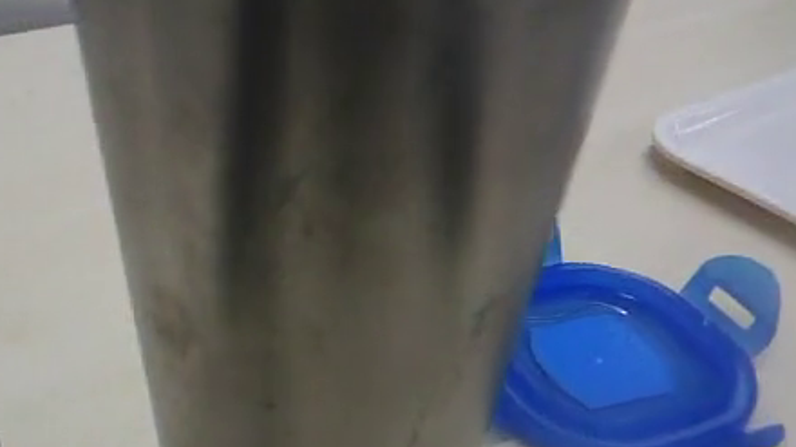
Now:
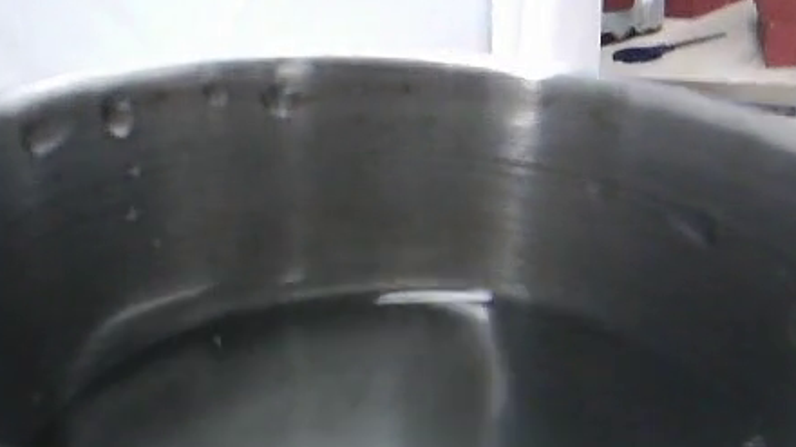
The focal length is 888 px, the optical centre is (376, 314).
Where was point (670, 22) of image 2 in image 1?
out of view
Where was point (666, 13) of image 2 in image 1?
out of view
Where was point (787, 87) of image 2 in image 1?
out of view
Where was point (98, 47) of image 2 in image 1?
out of view
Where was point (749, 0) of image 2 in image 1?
out of view
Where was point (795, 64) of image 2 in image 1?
out of view
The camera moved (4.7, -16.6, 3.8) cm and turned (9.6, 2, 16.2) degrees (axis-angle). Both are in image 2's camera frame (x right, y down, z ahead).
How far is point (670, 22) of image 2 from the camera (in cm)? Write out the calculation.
Same point in image 1: out of view, so can't triangulate
Depth by eye ≈ 125.3 cm
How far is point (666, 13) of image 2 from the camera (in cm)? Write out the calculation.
Same point in image 1: out of view, so can't triangulate
Depth by eye ≈ 125.8 cm
